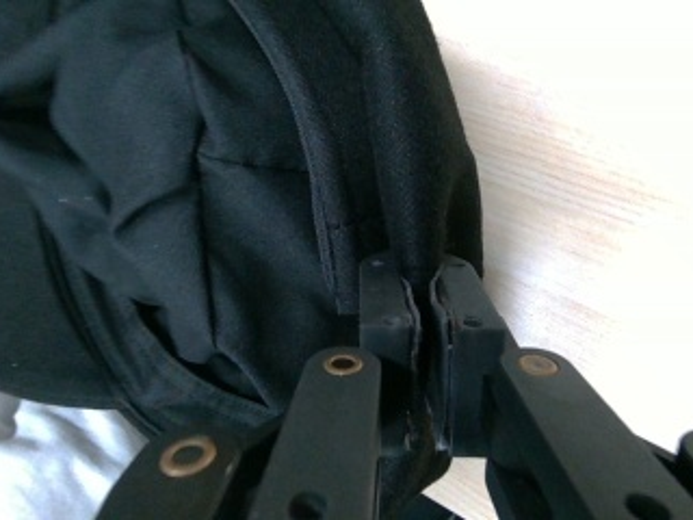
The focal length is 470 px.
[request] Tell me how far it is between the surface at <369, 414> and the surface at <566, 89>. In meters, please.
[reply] Around 0.136 meters
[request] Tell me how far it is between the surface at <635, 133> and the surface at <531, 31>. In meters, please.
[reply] Around 0.047 meters
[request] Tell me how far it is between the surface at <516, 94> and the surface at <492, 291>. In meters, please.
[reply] Around 0.072 meters
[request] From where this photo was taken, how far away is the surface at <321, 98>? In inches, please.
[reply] Around 4.4 inches
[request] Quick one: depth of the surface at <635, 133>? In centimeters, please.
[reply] Around 14.4 centimeters
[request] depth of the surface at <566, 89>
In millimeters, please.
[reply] Around 151 millimeters
